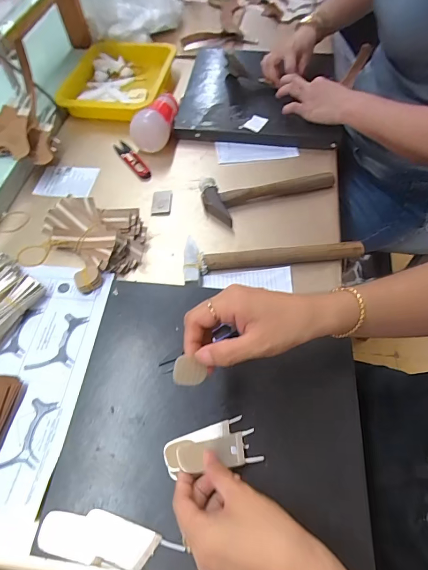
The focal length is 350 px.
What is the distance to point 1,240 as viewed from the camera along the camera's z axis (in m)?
0.544

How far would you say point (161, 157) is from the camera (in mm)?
642

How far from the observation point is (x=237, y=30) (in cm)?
86.9

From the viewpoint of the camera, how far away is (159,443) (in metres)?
0.353

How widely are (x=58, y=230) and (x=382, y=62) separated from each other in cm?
62.1

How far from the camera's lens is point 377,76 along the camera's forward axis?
24.96 inches

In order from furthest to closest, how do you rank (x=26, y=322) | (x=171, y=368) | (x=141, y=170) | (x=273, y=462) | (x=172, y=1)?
(x=172, y=1), (x=141, y=170), (x=26, y=322), (x=171, y=368), (x=273, y=462)

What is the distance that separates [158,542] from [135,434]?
0.097 m

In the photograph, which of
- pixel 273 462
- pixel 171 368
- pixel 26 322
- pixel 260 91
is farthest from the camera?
pixel 260 91

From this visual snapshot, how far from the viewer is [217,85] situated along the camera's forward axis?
0.715m

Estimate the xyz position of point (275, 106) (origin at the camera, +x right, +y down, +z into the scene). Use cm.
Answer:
(11.1, -32.2, 65.1)

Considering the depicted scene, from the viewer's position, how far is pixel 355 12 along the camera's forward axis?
72.9cm

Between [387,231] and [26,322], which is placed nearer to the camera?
[26,322]

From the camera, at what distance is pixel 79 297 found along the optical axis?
0.477 meters

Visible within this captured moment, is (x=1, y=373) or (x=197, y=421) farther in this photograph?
(x=1, y=373)

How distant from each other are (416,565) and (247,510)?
207 mm

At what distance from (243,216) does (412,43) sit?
0.348 metres

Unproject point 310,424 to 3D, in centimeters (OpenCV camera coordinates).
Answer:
(10.3, 15.0, 37.1)

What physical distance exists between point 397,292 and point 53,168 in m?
0.579

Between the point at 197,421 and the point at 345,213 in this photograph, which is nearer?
the point at 197,421

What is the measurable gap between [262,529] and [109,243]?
0.375m

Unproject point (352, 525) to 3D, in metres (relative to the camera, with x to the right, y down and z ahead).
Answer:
(0.130, 0.225, 0.319)

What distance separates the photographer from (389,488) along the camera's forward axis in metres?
0.362
